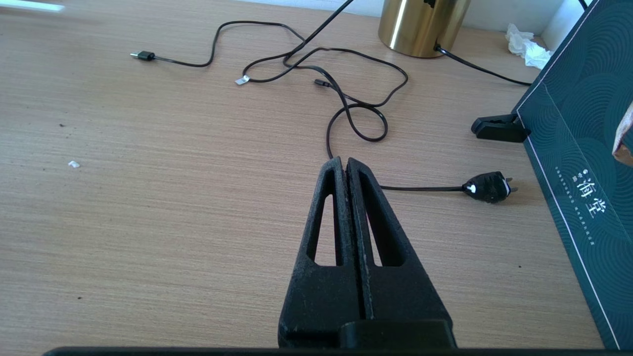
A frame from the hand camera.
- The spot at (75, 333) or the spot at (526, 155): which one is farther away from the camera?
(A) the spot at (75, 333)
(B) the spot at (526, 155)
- (B) the spot at (526, 155)
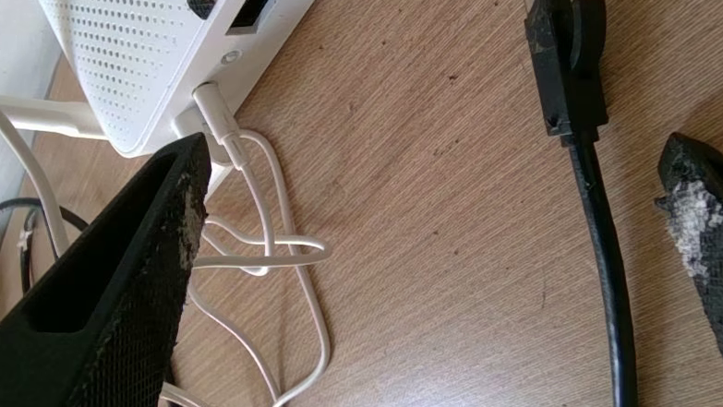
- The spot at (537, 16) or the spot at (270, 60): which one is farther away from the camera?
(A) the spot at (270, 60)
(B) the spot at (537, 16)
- (A) the spot at (270, 60)
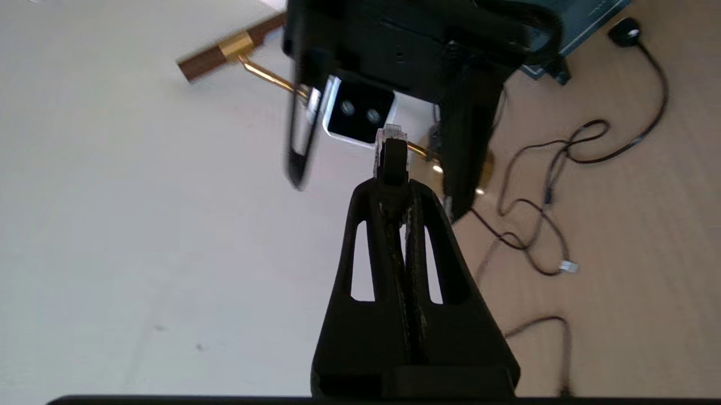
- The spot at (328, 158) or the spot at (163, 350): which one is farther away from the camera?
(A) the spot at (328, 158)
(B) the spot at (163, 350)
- (A) the spot at (328, 158)
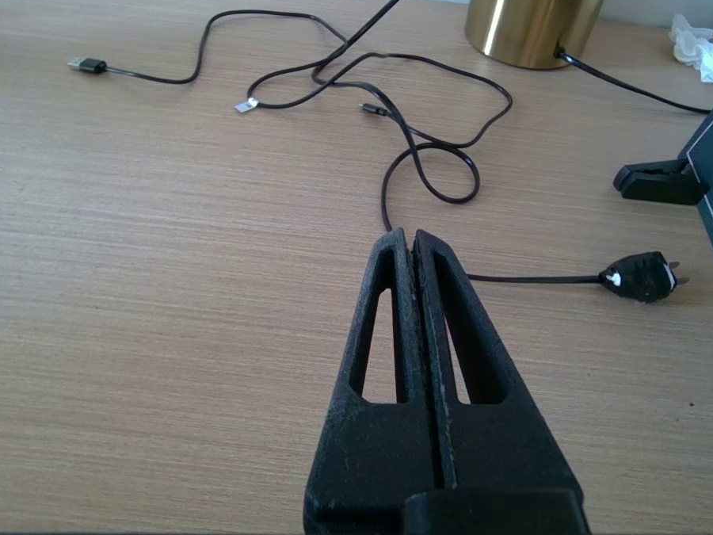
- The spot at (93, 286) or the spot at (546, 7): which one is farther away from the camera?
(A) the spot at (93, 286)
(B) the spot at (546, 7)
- (B) the spot at (546, 7)
